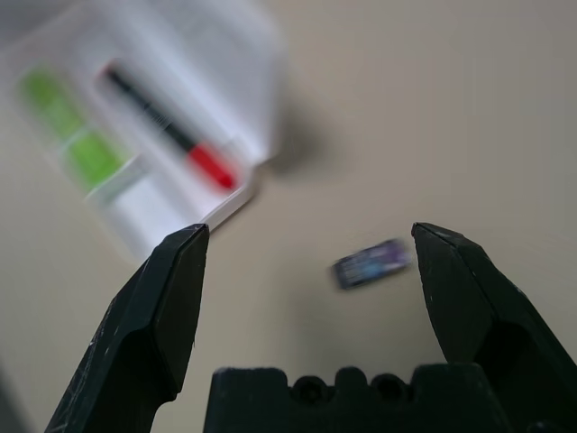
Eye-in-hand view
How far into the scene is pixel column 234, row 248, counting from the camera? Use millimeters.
213mm.
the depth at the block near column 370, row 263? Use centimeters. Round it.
19cm.
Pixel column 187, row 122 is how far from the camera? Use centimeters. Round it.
24cm.
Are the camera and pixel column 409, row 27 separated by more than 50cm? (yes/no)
No.
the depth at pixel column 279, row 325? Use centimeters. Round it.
20cm.
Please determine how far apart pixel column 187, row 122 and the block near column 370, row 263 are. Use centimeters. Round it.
15cm.
